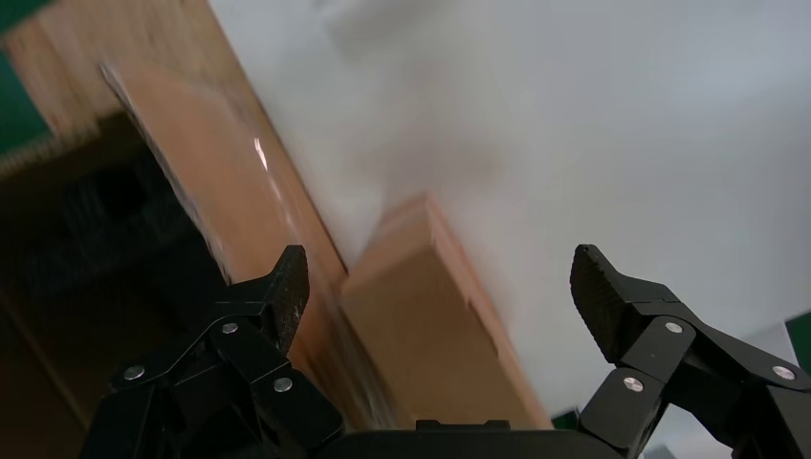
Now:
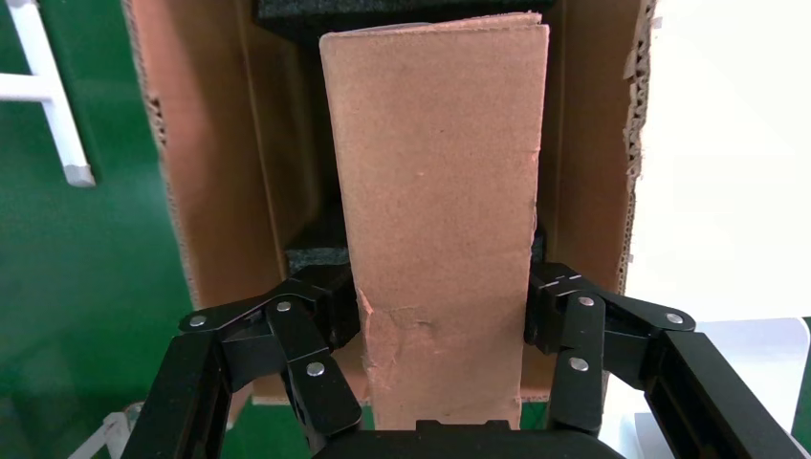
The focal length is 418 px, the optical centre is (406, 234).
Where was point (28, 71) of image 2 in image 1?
out of view
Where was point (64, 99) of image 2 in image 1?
out of view
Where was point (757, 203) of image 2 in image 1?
[561, 283]
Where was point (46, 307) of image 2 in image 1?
out of view
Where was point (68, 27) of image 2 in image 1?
out of view
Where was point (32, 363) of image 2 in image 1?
out of view
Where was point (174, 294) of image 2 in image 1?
out of view
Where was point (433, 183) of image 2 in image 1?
moved
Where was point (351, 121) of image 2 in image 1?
moved
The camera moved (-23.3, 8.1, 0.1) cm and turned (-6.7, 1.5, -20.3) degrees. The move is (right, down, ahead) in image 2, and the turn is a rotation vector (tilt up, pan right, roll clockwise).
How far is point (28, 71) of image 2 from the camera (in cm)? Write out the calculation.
Match in image 1: out of view, so can't triangulate
Estimated depth ~ 78.5 cm
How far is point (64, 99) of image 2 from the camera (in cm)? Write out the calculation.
Match in image 1: out of view, so can't triangulate
Estimated depth ~ 82.6 cm
